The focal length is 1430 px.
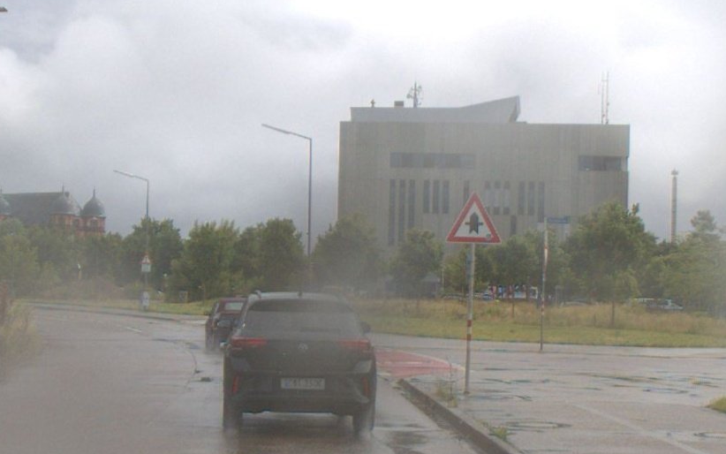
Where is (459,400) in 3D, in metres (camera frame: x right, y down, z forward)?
(1.35, 2.30, 19.83)

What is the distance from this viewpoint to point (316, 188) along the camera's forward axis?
2124 cm

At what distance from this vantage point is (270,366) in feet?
50.7

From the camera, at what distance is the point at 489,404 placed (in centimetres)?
1895

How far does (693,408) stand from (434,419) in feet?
11.2

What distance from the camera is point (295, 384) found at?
15.5 metres

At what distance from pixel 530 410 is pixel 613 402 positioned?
1903 mm

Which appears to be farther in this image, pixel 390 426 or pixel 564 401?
pixel 564 401

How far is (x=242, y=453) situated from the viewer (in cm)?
1539

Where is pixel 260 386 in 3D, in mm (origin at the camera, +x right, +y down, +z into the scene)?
(-1109, 1652, 15436)

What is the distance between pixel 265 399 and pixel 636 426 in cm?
421

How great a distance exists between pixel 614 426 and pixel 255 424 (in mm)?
4117

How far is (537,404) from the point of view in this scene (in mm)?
18925

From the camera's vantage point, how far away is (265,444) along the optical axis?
1534cm

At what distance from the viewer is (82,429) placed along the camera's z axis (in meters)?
16.0

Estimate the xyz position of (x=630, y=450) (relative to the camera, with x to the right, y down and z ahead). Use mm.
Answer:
(2541, 2024, 13586)

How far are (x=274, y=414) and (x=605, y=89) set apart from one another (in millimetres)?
8056

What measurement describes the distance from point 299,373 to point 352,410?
707 millimetres

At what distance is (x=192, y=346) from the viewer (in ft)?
50.9
